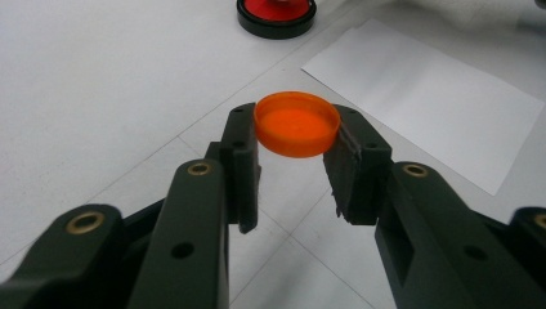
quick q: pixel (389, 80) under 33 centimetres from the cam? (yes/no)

Yes

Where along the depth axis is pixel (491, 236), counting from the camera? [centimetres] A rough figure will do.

6

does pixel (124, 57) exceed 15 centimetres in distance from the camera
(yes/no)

Yes

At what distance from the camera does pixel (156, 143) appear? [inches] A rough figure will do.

7

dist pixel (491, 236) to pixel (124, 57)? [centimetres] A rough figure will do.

24

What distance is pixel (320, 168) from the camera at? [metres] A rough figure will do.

0.17

